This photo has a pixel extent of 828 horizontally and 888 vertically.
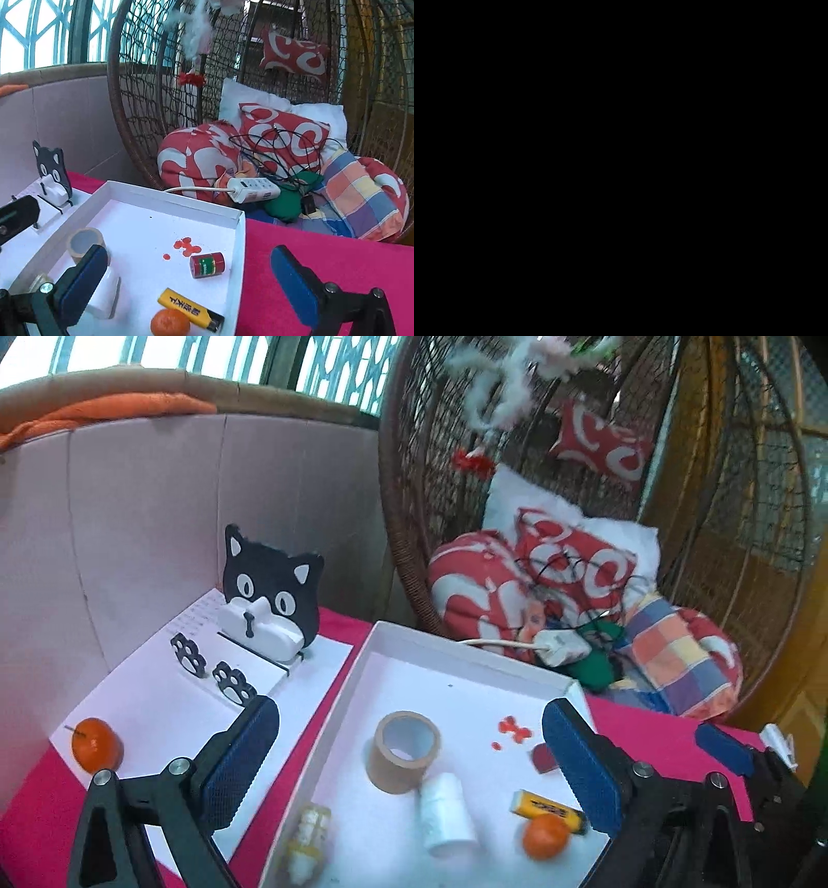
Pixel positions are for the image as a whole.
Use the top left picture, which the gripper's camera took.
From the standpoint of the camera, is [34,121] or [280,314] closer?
[280,314]

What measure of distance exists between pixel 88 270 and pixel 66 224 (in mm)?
210

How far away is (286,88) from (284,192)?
60.7 cm

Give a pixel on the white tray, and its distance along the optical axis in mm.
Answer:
[158,196], 320 mm

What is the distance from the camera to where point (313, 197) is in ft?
1.686

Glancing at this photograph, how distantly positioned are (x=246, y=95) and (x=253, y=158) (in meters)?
0.288

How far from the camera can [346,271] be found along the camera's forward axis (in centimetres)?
23.9

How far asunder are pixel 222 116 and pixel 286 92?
14.27 inches

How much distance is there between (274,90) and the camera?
2.721ft

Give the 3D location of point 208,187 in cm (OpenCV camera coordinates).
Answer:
(0.2, 3.6, 36.1)

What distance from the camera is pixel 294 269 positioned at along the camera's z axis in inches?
3.17

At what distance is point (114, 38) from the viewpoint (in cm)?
32.4

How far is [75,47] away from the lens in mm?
451

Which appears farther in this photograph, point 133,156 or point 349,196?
point 349,196

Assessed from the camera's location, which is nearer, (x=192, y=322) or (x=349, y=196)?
(x=192, y=322)

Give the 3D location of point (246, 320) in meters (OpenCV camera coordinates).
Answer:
(0.052, 0.178, 0.176)

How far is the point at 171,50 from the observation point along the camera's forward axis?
1.793 ft

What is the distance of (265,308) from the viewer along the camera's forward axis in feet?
0.628
